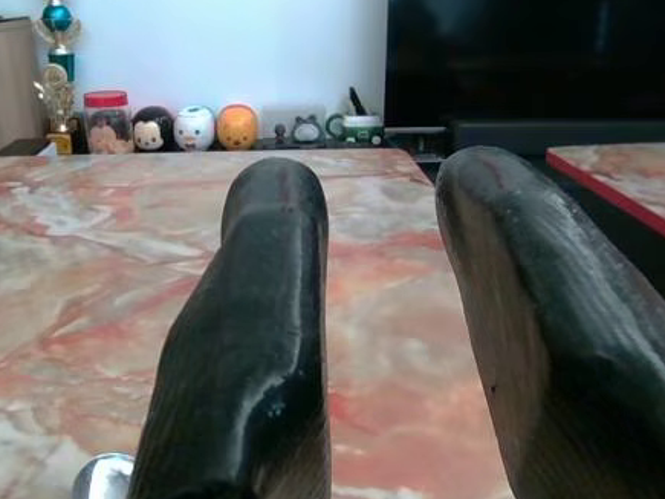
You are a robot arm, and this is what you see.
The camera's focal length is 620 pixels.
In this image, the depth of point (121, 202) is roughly 28.0 in.
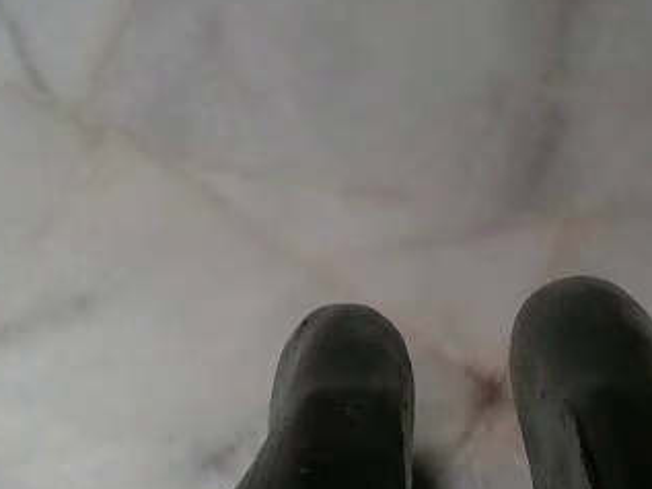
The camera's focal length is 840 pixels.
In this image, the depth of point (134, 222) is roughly 26.9 in.
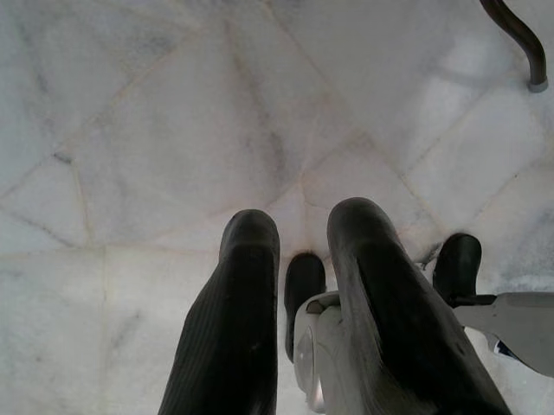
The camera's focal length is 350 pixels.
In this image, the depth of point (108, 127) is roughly 24.2 in.
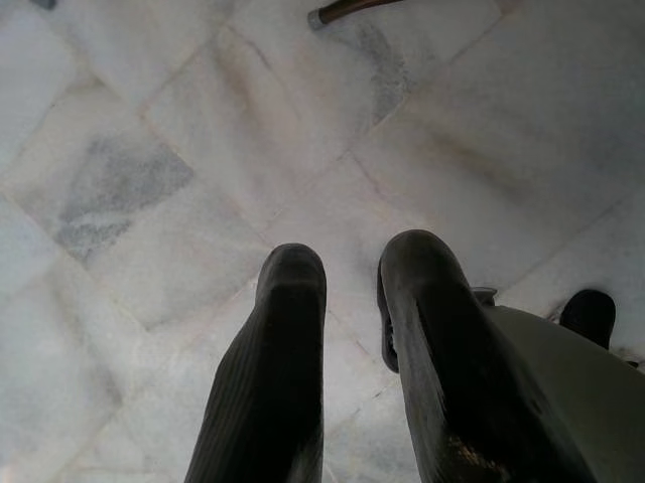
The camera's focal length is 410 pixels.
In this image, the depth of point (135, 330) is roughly 27.0 in.
